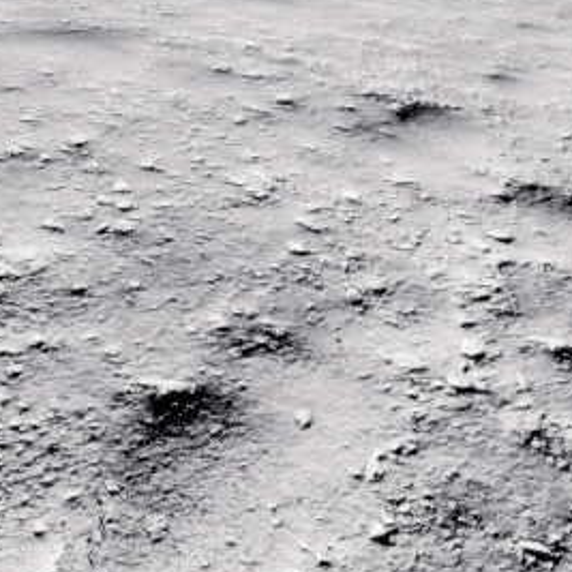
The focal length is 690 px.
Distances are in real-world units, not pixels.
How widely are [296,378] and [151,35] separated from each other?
3139mm

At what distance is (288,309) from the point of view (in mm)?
2329

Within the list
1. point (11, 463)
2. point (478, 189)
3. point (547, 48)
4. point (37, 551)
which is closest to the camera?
point (37, 551)

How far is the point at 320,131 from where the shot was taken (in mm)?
3534

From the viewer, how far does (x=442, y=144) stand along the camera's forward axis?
12.2 feet

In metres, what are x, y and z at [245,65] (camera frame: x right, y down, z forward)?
(-0.26, -1.41, 4.15)

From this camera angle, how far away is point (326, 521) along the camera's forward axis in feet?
5.68

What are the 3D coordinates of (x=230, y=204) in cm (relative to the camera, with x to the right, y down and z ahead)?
(-23, -35, 277)

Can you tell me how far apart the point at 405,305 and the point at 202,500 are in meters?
1.06

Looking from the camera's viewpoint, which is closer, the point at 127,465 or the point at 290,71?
the point at 127,465

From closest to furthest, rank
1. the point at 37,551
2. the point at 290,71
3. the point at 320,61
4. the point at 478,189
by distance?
the point at 37,551, the point at 478,189, the point at 290,71, the point at 320,61

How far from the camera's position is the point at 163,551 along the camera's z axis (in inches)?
63.0

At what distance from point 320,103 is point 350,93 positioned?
1.11ft

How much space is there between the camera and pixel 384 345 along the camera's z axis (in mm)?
2273

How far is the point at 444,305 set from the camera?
251 centimetres

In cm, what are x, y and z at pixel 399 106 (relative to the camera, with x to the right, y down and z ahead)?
(69, -111, 408)

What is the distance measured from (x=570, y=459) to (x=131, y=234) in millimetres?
1546

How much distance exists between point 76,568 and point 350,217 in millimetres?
1760

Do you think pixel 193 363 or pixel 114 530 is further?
pixel 193 363

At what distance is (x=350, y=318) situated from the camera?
92.9 inches

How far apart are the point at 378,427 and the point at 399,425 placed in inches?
2.5

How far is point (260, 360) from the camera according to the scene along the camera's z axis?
2115mm

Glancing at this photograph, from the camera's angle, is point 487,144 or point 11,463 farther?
point 487,144
